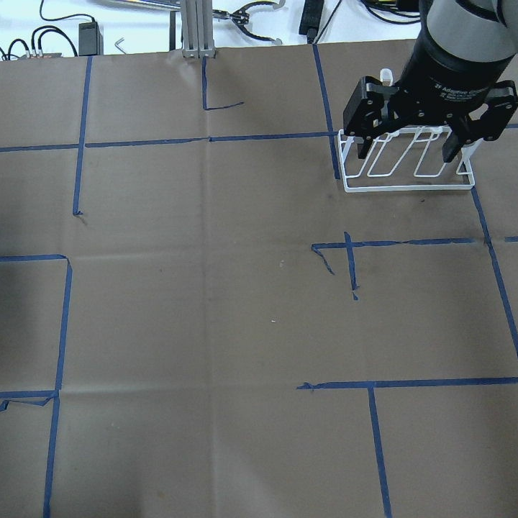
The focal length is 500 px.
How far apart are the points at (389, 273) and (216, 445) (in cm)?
40.3
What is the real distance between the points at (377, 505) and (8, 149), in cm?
89.3
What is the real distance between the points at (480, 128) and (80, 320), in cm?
63.3
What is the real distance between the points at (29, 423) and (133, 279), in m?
0.281
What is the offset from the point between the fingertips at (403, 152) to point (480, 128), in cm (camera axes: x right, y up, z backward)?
5.5, 1.2, 5.5
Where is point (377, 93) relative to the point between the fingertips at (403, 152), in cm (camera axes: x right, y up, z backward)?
-6.0, 3.6, 8.8
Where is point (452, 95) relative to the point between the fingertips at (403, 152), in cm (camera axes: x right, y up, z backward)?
-1.6, 1.8, 14.0
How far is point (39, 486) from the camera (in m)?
0.741
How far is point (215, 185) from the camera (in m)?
0.942
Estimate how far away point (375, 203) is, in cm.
90.5
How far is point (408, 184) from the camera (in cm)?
90.9
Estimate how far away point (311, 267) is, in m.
0.861
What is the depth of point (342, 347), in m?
0.800
